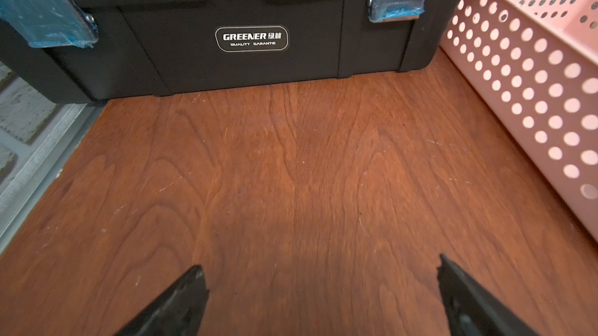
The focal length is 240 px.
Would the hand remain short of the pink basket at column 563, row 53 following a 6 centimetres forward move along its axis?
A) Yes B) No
A
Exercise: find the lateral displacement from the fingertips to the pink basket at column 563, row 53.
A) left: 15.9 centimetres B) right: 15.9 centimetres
B
